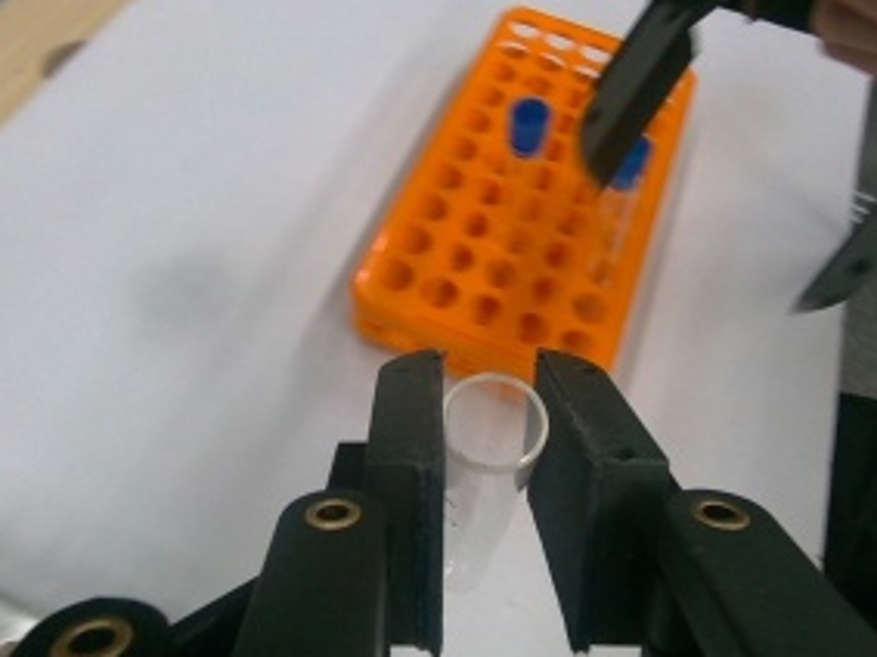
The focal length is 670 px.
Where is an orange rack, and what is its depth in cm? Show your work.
Pixel: (500, 268)
Endpoints: (418, 159), (646, 250)
Span in the image = sqrt((646 - 418)^2 + (250 - 159)^2) = 245 px
Physical span ≈ 12.4 cm
Distance from the camera = focal length * physical span / span in the image = 670 * 12.4 / 245 = 33.9 cm
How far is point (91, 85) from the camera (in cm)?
41.8
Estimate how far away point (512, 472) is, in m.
0.092
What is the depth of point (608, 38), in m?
0.408
